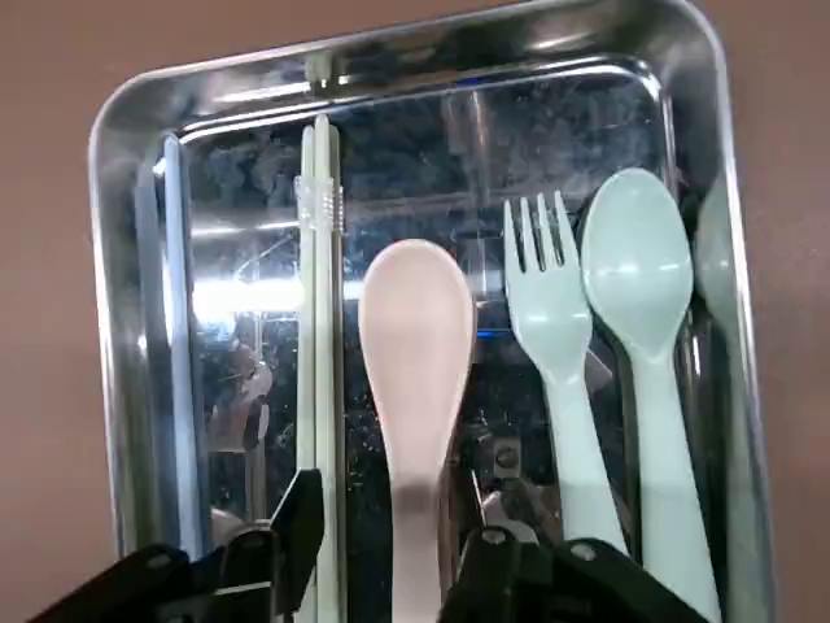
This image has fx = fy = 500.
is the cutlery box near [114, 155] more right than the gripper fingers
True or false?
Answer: False.
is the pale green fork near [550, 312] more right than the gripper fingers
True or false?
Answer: True.
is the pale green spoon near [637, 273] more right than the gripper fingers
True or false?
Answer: True.
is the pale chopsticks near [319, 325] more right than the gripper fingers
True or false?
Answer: False.
